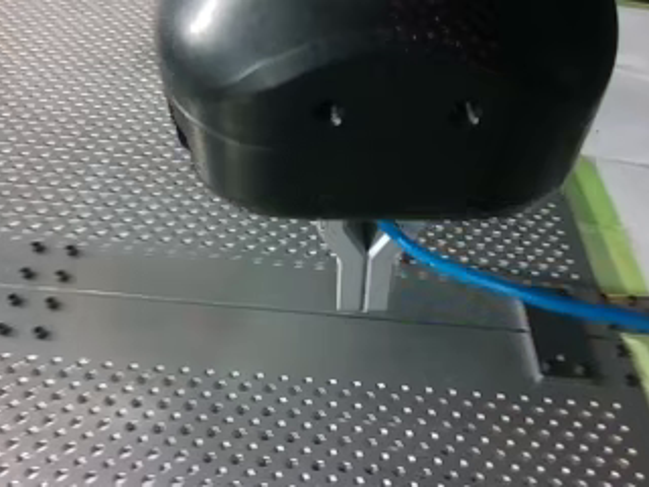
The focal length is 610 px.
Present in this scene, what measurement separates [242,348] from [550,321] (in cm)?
28.1

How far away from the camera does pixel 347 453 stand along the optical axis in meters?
0.459

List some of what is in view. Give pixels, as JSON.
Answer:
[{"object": "blue cable", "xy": [532, 297]}]

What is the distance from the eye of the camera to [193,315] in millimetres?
528

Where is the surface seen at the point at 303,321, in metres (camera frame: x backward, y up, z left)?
(-0.537, -0.068, 0.019)

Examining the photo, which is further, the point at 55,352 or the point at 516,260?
the point at 516,260

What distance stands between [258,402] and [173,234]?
0.197 meters

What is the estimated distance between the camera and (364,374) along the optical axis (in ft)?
1.668

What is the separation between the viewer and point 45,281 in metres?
0.536

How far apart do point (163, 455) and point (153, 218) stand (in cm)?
24.4

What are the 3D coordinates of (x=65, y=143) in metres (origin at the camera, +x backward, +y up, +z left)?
(-0.660, 0.107, 0.275)

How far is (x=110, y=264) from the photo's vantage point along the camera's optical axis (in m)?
0.556

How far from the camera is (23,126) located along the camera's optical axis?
0.669m

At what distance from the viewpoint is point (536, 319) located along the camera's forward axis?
0.563 meters

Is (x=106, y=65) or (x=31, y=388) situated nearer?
(x=31, y=388)

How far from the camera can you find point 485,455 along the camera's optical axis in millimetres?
471

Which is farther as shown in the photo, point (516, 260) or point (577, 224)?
point (577, 224)

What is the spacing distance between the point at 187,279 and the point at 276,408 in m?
0.152
